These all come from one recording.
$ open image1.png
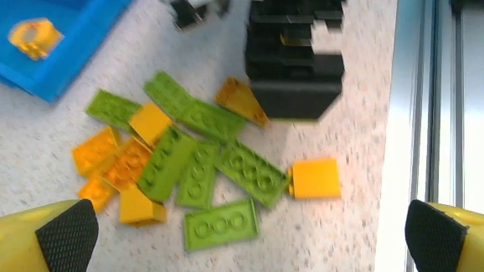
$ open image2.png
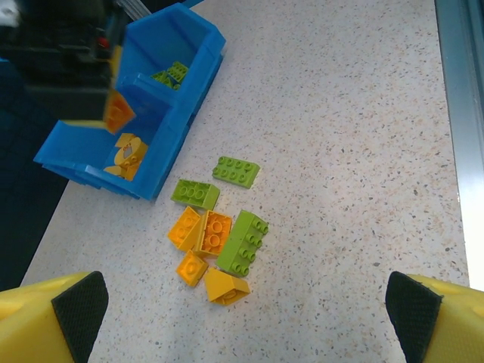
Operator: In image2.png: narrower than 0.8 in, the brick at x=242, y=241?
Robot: no
